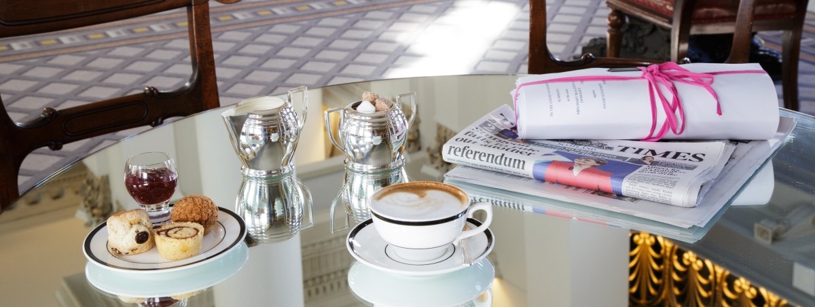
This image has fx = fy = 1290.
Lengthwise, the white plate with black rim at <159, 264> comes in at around 0.16 metres.
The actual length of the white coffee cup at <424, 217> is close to 0.12 metres.
